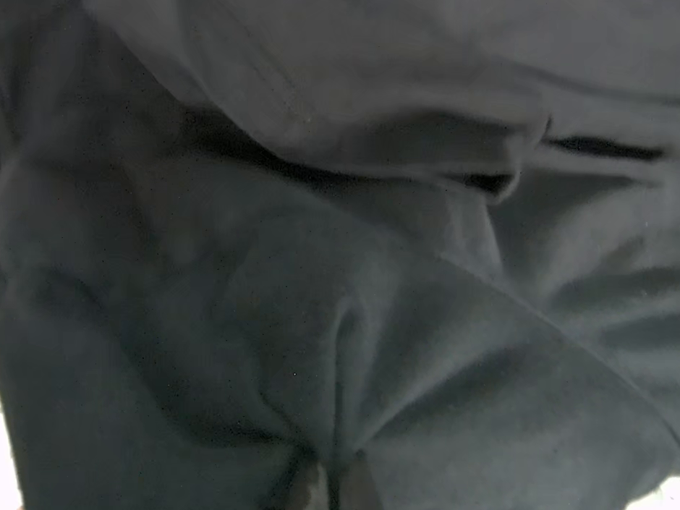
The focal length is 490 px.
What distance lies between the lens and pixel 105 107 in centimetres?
19.9

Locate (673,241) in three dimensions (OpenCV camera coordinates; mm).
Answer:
(220, -10, 328)

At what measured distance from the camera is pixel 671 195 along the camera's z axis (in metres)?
0.327

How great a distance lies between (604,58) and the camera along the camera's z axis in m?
0.309

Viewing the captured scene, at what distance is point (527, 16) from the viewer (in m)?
0.289

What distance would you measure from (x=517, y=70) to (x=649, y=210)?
0.413 ft

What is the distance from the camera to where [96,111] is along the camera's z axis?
0.648 ft

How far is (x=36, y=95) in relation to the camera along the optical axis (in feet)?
0.640

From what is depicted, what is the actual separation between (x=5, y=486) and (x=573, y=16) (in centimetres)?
38.3

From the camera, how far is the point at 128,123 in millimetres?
201

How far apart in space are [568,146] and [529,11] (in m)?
0.081

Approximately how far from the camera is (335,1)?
0.782 feet

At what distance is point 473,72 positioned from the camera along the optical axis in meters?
0.265

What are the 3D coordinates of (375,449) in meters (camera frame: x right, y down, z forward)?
(0.013, 0.067, 0.192)

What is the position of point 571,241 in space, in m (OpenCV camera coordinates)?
(0.134, -0.009, 0.288)
